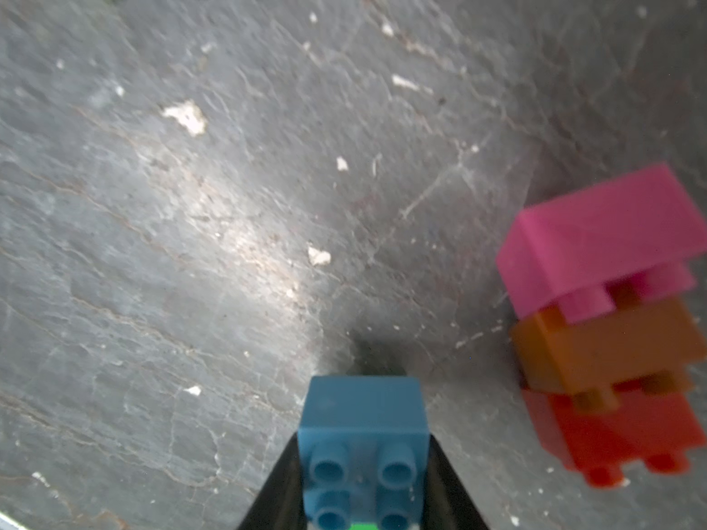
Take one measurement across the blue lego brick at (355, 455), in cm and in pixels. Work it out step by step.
Physical size ≈ 3.1 cm
Endpoints: (300, 455), (427, 455)
Size in the image = 427 − 300 = 127 px
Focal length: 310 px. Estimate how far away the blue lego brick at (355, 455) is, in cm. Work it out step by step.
Distance from the camera = focal length × physical size / size in the image = 310 × 3.1 / 127 = 7.6 cm
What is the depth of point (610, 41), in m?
0.078
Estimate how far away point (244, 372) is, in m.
0.114
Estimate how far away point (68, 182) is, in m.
0.093
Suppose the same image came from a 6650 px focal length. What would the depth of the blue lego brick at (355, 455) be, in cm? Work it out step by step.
Distance from the camera = focal length × physical size / size in the image = 6650 × 3.1 / 127 = 162.3 cm
